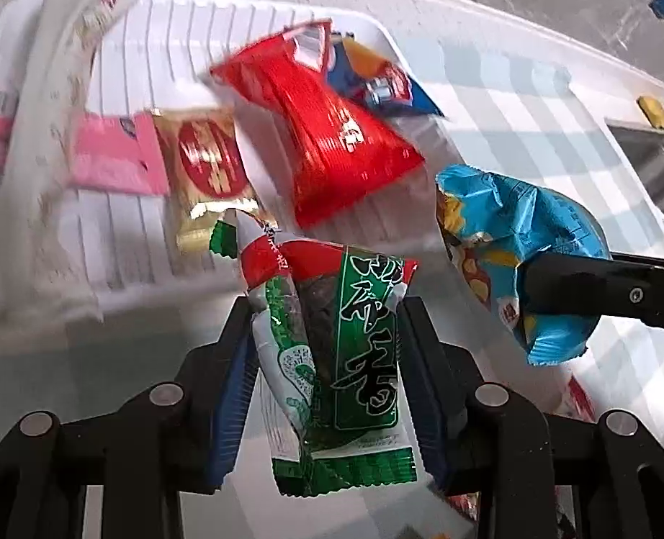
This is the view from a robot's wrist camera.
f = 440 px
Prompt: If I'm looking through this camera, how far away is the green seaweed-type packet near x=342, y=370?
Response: 4.4in

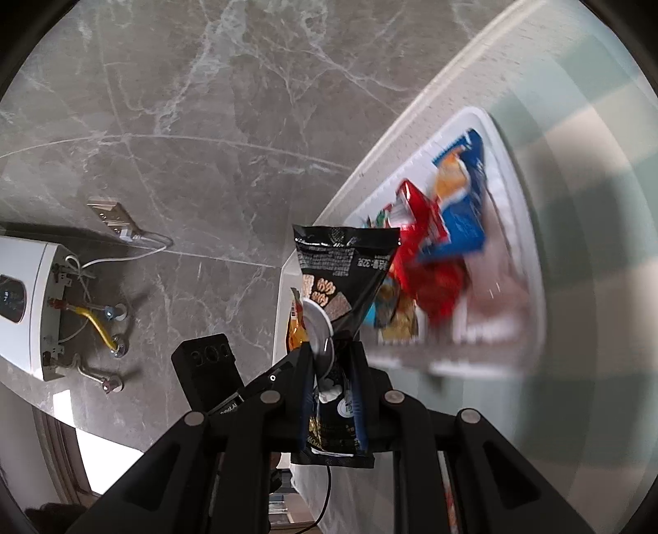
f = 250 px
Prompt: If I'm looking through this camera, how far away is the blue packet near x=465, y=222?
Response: 5.0in

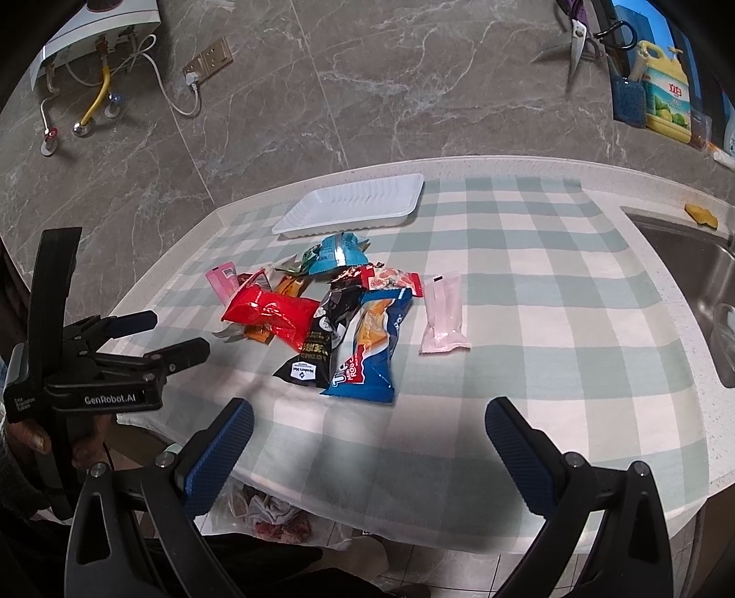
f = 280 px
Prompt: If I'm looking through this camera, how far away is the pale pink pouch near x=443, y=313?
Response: 10.3in

